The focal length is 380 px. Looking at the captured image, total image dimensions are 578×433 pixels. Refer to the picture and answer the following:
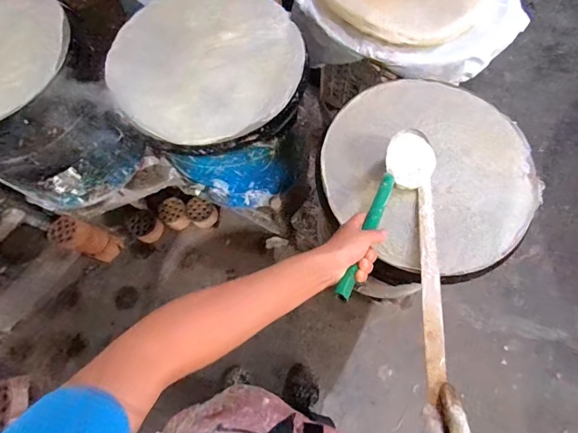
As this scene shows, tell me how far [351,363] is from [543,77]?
4.550 feet

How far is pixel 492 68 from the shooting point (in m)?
1.537

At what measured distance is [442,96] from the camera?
0.676 meters

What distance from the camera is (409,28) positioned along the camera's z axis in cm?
69.3

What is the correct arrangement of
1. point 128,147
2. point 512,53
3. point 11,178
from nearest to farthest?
point 11,178, point 128,147, point 512,53

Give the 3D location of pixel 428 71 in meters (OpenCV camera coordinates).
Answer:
(0.290, -0.300, 0.744)

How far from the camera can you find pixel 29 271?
126.3 centimetres

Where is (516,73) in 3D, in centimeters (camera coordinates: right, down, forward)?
(98.2, -61.6, 152.0)

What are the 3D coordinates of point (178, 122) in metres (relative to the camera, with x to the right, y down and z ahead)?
(-0.187, -0.164, 0.666)

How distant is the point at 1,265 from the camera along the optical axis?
117.3 cm

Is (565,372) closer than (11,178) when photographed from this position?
No

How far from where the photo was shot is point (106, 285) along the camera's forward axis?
1425 millimetres

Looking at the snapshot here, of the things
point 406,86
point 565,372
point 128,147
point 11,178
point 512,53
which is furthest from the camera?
point 512,53

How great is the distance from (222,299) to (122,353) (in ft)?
0.325

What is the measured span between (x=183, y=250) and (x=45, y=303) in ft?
1.515

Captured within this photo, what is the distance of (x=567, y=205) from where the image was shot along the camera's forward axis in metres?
1.349

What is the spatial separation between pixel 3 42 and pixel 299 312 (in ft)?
3.514

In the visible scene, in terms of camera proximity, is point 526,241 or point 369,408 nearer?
point 369,408

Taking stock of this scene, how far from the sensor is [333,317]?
1.331 meters

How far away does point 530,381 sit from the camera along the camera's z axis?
118.8 cm

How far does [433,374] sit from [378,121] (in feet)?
1.335

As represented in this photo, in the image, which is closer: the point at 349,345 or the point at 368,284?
the point at 368,284

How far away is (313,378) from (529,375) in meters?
0.688
